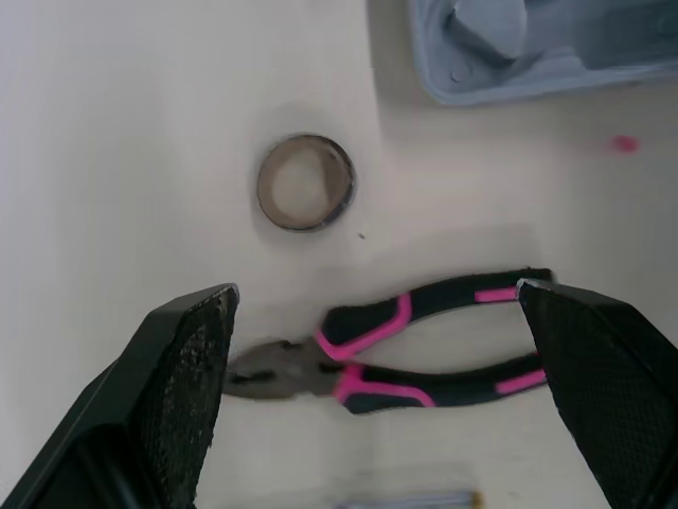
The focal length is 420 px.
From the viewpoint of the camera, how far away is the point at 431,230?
16.7cm

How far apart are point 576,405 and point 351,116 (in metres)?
0.13

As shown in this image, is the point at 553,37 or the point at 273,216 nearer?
the point at 553,37

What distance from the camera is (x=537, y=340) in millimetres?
96

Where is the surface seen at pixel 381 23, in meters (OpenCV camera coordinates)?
(0.015, -0.089, 0.160)

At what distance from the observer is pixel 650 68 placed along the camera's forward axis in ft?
0.47

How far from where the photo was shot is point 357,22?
0.533 ft

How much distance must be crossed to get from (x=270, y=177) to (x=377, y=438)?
0.396 feet

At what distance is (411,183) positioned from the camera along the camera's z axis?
0.545 ft

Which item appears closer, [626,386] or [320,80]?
[626,386]

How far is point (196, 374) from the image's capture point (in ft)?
0.25

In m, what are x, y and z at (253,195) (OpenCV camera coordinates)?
(-0.038, -0.025, 0.179)

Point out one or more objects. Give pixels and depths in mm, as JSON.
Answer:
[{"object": "pliers", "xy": [456, 389], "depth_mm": 166}]

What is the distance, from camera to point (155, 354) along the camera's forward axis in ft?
0.21

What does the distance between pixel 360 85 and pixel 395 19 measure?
27 mm

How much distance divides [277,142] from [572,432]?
0.14 m

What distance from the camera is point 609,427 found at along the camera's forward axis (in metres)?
0.07
